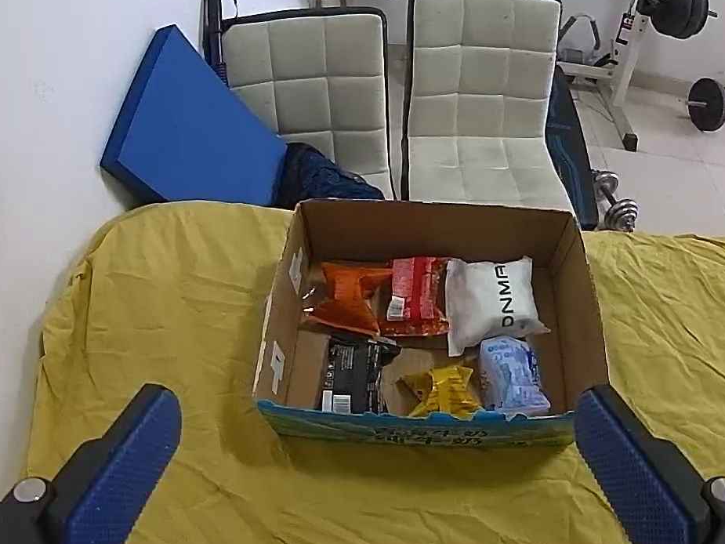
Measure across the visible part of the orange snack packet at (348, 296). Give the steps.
Actual size ≈ 7.5 cm
Edge pixels: (342, 329), (355, 265)
Size in pixels = √((355 − 342)² + (329 − 265)²) = 65 px
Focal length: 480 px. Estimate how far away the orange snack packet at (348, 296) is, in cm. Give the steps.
Distance = focal length × actual size / size in pixels = 480 × 7.5 / 65 = 55.4 cm
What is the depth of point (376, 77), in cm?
101.0
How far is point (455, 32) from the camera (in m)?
1.070
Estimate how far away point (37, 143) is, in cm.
48.5
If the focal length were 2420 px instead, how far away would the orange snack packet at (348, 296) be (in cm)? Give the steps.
Distance = focal length × actual size / size in pixels = 2420 × 7.5 / 65 = 279.2 cm
